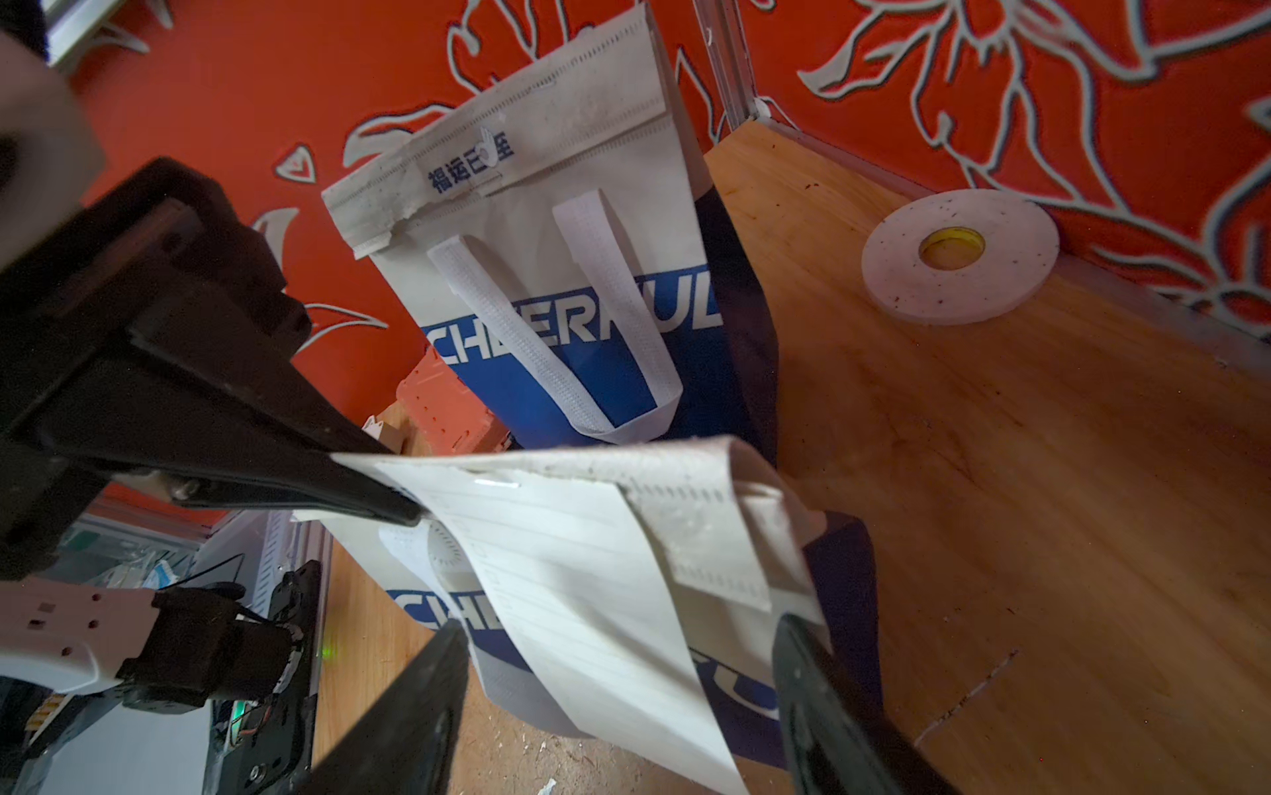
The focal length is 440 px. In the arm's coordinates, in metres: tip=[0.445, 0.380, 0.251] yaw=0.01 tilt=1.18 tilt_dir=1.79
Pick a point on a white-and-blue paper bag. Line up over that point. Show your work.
White-and-blue paper bag: at (619, 462)
Going straight down, the gripper lands at: (656, 655)
Error right in the image ≈ 0.015 m (measured in the arm's xy plane; from this camera angle, the point appears left of the landing spot)
Error up in the image ≈ 0.019 m
Image right, in the arm's axes = (cos(yaw), sin(yaw)) = (cos(0.01), sin(0.01)) = (1.000, 0.010)
Image up, in the arm's axes = (-sin(yaw), cos(yaw)) = (-0.010, 1.000)
Move = error right * image right + error up * image up = 0.015 * (1.000, 0.010) + 0.019 * (-0.010, 1.000) = (0.015, 0.019) m
Goal = tip + move = (0.445, 0.380) + (0.015, 0.019) = (0.460, 0.399) m
Distance to move = sqrt(0.015^2 + 0.019^2) = 0.024 m
Lined up to begin with (within 0.02 m)? 0.024 >= 0.02, so no
